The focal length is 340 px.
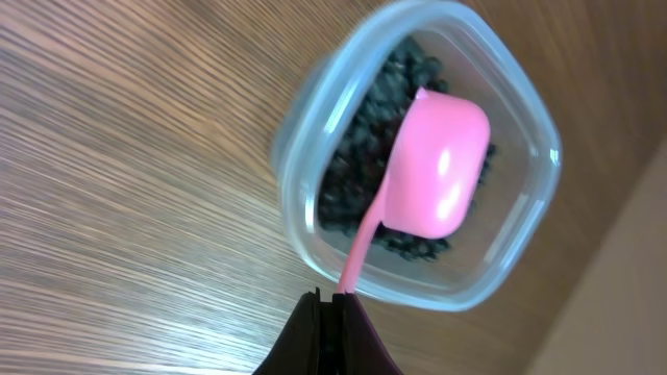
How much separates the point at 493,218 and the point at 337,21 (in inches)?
5.84

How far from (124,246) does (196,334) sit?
6.9 centimetres

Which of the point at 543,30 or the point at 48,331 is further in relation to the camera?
the point at 543,30

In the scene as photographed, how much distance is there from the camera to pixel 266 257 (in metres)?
0.199

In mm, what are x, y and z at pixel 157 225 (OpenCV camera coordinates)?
(-83, 19, 162)

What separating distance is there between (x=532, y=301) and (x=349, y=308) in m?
0.434

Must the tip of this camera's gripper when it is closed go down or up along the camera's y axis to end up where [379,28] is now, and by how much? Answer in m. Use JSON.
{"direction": "up", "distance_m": 0.087}

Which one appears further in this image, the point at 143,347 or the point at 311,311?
the point at 143,347

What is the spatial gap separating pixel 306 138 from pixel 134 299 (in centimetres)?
12.9

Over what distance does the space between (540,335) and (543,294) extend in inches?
3.30

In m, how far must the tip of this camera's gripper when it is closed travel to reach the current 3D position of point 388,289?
0.071

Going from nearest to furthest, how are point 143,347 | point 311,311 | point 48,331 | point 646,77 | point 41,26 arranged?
point 311,311, point 41,26, point 48,331, point 143,347, point 646,77

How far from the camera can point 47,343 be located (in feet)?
0.502

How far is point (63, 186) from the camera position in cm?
13.8

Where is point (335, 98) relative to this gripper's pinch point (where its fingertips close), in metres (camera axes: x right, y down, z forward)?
(0.002, -0.063, 0.014)

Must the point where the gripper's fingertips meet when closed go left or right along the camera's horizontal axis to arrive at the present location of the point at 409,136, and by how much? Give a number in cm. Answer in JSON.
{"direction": "right", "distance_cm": 3.5}

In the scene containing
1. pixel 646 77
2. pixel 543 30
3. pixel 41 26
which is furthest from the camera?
pixel 646 77

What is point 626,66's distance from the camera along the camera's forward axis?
350mm

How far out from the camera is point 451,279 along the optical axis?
0.654 ft

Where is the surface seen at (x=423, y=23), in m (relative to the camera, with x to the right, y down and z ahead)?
(0.033, -0.057, 0.118)

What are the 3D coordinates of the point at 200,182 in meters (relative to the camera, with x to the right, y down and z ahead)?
(-0.064, -0.002, 0.166)

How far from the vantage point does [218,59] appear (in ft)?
0.503

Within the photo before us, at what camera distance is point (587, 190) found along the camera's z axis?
397 millimetres

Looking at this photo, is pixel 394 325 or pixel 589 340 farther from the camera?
pixel 589 340

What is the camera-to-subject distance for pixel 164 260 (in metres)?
0.169

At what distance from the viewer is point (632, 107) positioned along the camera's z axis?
388 millimetres

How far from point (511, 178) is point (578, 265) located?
365mm
